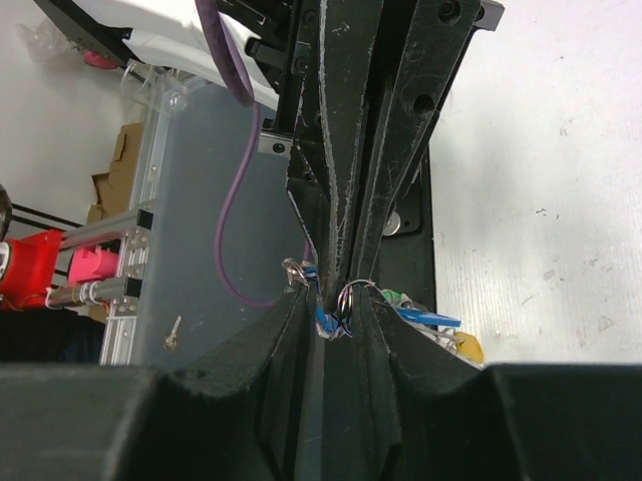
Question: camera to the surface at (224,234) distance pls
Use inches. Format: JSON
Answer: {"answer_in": 25.8}

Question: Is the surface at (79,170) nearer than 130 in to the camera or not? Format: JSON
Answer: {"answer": true}

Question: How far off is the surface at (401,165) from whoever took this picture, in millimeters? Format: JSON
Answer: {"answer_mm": 157}

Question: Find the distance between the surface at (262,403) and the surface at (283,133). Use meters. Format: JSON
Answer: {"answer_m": 0.164}

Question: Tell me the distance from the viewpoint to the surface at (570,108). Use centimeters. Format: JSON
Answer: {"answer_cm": 41.5}

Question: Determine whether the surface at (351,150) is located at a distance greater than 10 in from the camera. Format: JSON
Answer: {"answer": false}

